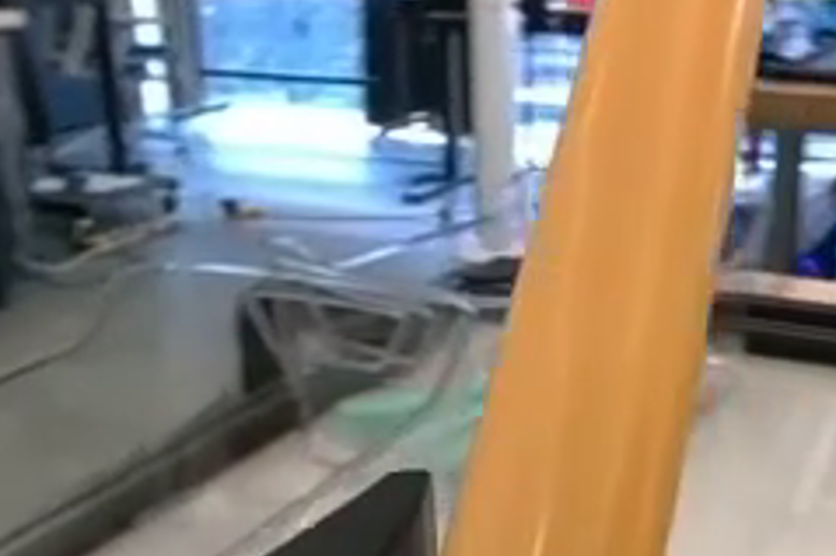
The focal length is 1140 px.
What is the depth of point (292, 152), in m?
4.569
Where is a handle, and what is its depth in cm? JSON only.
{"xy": [585, 354], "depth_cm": 8.5}
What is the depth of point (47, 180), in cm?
390.1
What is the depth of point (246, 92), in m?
4.691
